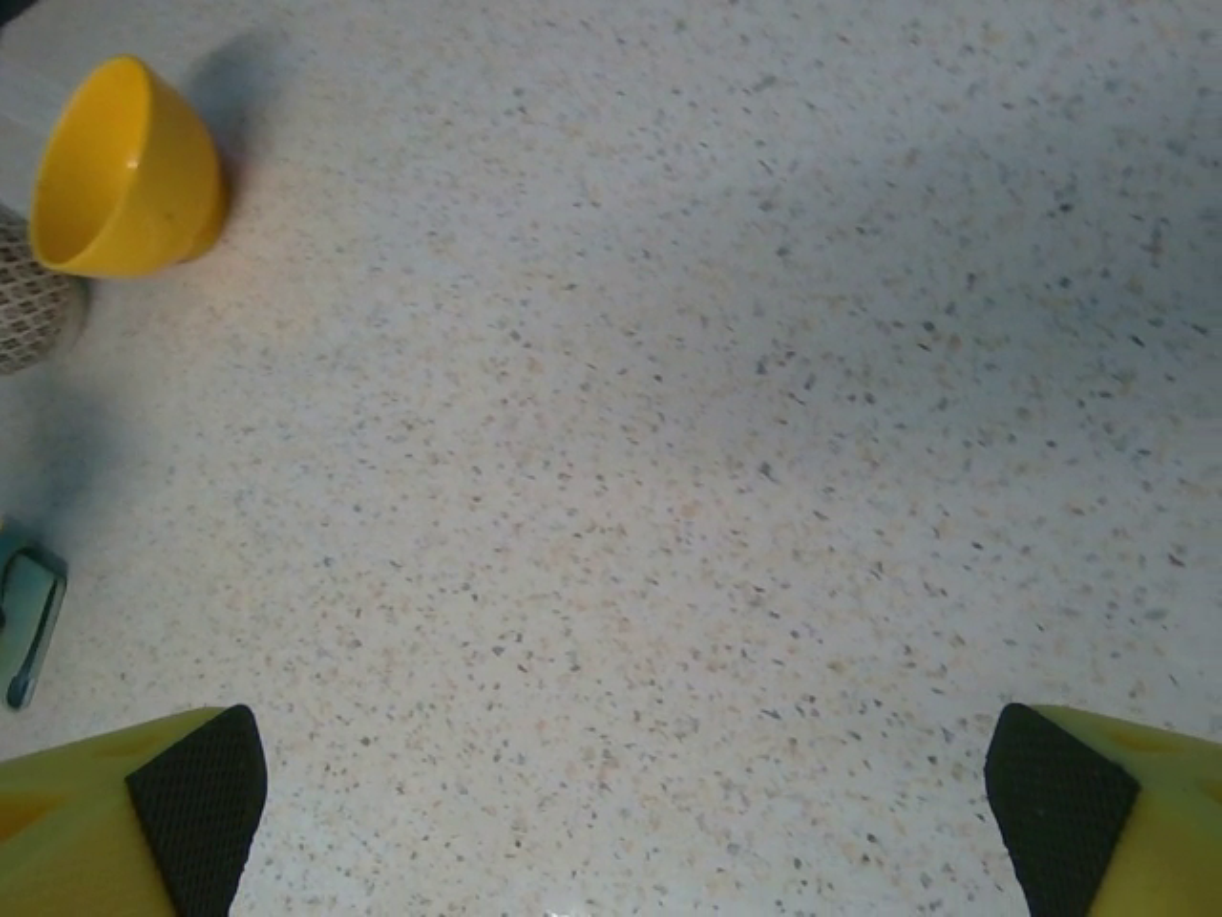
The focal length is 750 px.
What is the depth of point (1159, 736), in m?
0.078
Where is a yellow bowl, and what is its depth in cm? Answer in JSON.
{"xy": [128, 191], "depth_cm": 33.6}
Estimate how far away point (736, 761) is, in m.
0.207
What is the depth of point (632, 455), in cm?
24.3
